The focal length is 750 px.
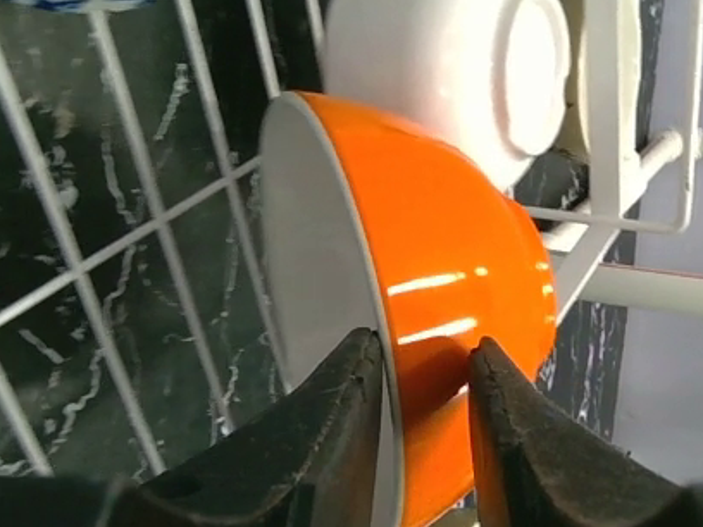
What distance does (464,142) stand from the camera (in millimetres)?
235

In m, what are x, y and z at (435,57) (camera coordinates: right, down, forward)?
(0.026, -0.063, 0.224)

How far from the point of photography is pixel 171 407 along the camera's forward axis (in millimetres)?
273

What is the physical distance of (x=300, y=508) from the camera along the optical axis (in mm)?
71

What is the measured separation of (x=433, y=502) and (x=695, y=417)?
2.377 feet

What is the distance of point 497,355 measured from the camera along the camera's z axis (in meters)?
0.123

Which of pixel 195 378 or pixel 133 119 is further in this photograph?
pixel 195 378

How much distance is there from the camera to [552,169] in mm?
539

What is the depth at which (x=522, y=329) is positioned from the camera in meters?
0.163

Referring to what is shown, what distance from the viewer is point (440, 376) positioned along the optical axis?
144 millimetres

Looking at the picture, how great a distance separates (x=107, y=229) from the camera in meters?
0.241

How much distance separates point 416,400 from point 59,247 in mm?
135

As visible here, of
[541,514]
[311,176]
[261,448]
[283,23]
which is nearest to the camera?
[541,514]

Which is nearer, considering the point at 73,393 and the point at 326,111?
the point at 326,111

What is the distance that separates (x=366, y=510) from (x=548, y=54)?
184 mm

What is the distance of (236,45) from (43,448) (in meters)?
0.148

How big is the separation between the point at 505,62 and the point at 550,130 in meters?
0.045

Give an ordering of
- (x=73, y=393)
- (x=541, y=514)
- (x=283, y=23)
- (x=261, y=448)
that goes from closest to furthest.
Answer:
1. (x=541, y=514)
2. (x=261, y=448)
3. (x=73, y=393)
4. (x=283, y=23)

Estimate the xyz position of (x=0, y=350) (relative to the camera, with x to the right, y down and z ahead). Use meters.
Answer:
(-0.097, 0.024, 0.220)

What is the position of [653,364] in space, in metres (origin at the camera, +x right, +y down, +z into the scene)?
(0.337, 0.112, 0.799)

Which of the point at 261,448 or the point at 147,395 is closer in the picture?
the point at 261,448

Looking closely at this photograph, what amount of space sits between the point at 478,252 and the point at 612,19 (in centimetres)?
17.7

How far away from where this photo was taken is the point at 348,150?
6.04 inches
